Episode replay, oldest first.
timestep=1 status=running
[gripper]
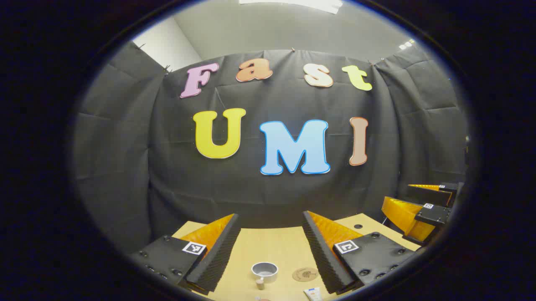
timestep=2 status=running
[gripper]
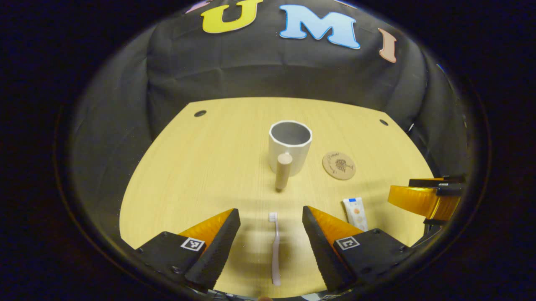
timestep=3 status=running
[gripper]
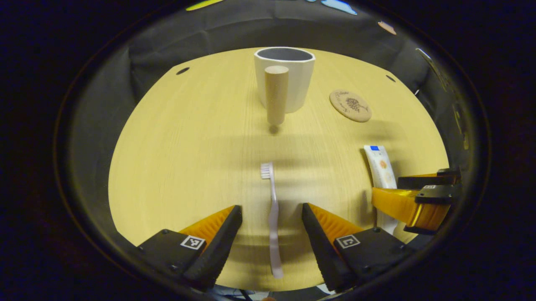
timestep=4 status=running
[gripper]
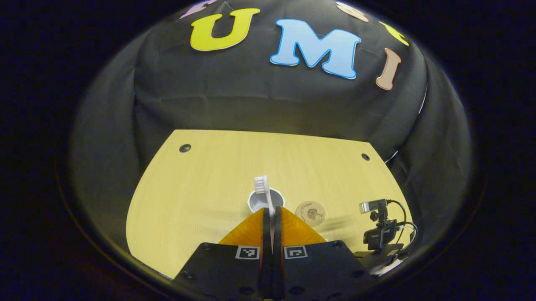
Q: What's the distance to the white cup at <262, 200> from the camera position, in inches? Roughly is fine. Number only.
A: 14
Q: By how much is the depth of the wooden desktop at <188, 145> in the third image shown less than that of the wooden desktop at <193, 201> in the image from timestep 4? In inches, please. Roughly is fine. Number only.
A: 6
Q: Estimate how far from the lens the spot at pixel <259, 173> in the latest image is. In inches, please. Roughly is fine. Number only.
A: 20
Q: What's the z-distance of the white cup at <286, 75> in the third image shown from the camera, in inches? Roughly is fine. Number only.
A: 5
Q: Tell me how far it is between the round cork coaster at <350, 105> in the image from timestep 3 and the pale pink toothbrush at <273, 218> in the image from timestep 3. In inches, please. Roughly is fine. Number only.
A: 12
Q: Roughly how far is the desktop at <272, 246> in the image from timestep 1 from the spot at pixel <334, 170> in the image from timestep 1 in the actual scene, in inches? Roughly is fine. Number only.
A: 25
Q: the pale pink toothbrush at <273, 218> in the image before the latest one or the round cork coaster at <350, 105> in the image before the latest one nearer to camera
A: pale pink toothbrush
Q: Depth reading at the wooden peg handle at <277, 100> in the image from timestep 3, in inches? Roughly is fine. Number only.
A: 6
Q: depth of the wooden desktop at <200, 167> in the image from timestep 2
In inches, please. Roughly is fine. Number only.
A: 14
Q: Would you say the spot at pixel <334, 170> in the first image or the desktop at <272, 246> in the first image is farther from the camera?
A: spot at pixel <334, 170> in the first image
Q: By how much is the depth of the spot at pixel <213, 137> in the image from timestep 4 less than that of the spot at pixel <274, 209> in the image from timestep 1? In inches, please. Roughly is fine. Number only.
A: 5
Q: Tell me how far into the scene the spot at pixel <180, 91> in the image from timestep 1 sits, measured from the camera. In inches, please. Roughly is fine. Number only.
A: 32
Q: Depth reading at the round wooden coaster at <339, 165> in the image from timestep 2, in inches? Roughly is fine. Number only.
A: 14
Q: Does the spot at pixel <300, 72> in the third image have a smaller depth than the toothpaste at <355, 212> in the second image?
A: yes
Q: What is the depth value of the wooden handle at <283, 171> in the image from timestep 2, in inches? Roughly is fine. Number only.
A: 9
